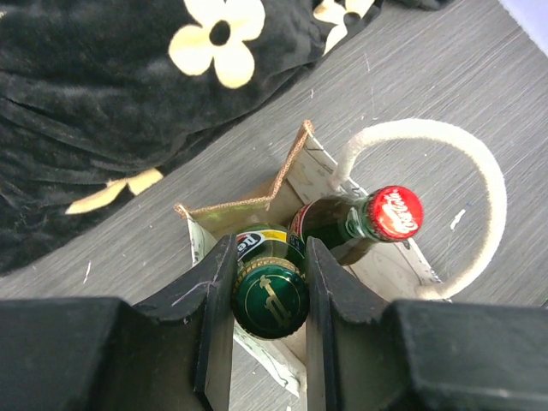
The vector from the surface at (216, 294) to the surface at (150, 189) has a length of 33 cm.
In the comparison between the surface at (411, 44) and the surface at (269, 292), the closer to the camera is the surface at (269, 292).
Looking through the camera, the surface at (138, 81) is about 30 cm away.
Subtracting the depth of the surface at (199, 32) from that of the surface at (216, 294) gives -22 cm.
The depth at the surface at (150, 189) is 39 cm.
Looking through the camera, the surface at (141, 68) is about 30 cm away.
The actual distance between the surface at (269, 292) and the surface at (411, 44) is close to 48 cm.
